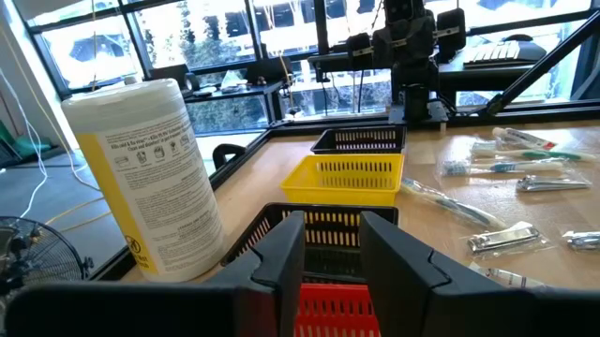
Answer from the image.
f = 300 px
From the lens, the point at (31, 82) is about 3.50 metres away.
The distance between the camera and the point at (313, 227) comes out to 0.35 metres.
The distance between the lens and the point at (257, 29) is 2.65 metres.
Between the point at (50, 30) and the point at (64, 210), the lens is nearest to the point at (64, 210).
